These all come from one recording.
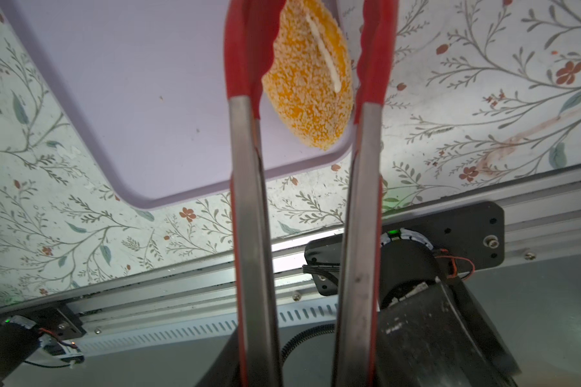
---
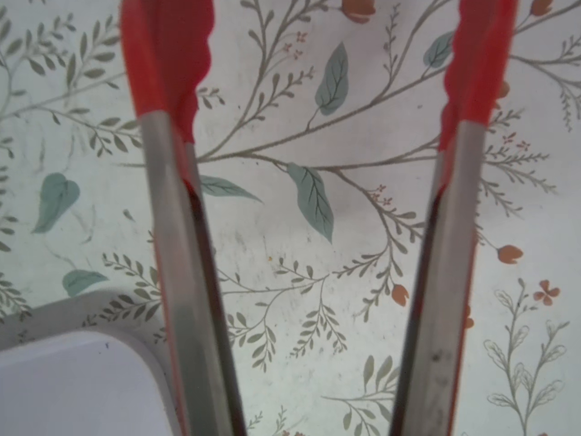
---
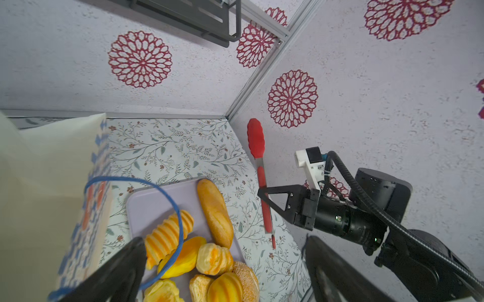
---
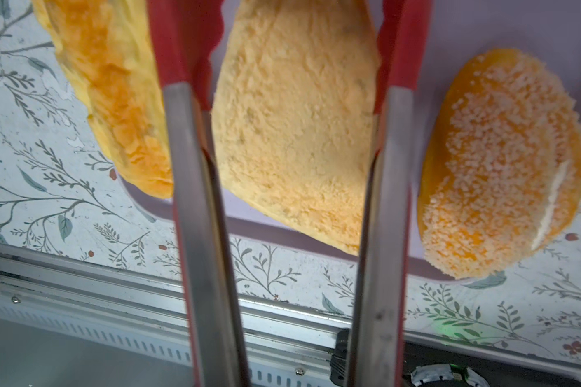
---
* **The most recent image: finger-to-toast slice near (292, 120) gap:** 87 millimeters.
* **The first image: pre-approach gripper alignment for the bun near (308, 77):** Right: 2 millimeters, up: 85 millimeters.
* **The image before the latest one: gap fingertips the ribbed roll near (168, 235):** 349 millimeters.
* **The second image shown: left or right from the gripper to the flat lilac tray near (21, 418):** Left.
